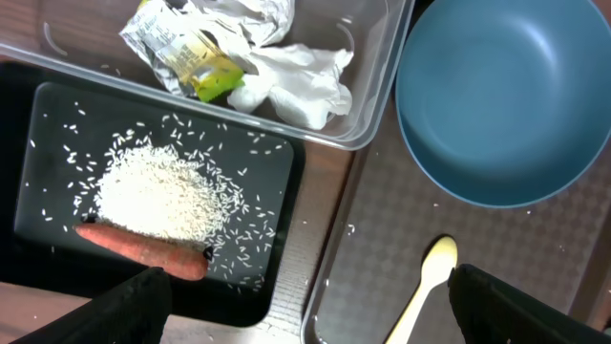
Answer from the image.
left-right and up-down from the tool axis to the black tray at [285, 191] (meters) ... 0.022 to the left, 0.082 down
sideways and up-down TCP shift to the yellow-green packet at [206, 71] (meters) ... 0.087 to the left, 0.033 up
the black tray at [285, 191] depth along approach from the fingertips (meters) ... 0.201
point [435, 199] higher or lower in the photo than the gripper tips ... higher
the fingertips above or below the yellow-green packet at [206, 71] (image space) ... below
